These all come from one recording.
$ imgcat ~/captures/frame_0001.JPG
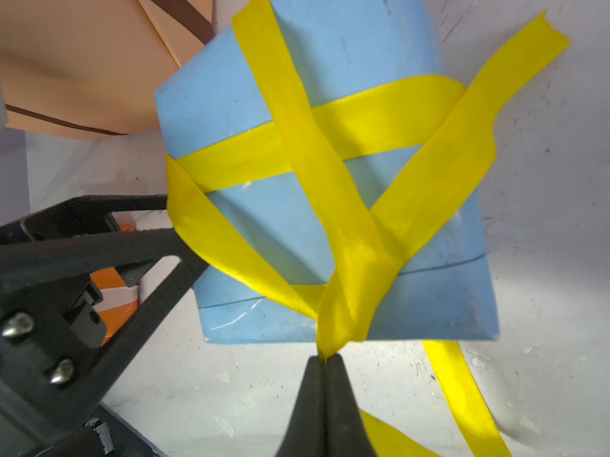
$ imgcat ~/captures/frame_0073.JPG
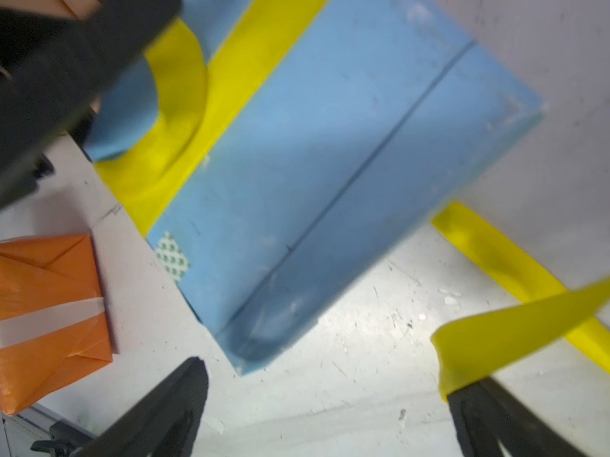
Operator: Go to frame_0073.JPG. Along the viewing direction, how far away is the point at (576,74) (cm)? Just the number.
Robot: 10.3
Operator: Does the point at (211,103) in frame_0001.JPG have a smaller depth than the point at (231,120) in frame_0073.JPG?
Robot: no
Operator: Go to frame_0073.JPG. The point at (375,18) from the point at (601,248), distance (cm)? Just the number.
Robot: 14.0
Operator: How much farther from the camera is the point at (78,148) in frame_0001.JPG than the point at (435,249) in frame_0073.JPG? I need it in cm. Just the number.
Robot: 22.9
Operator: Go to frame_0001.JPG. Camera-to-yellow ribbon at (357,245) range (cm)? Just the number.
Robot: 8.2
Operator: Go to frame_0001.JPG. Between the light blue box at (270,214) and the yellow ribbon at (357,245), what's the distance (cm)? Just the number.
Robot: 4.0
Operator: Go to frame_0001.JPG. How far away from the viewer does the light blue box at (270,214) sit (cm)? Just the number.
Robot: 10.5
